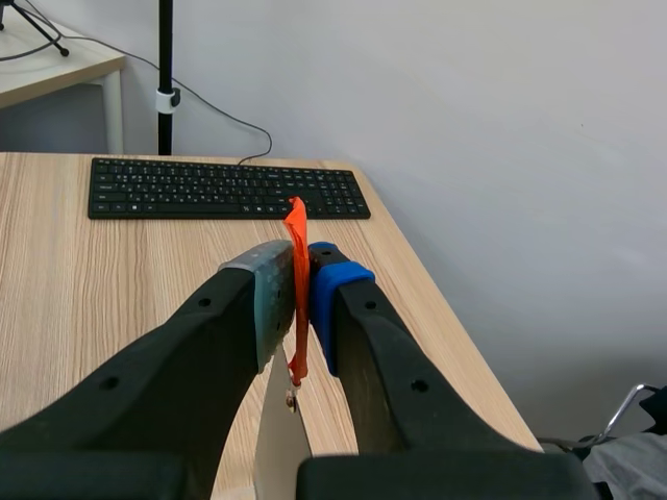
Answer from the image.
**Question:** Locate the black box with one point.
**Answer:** No black box in view, so I can't say.

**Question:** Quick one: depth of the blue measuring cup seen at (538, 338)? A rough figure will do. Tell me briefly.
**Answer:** No blue measuring cup in view, so I can't say.

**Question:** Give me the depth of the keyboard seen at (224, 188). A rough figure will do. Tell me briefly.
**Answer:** I'd say 609 millimeters.

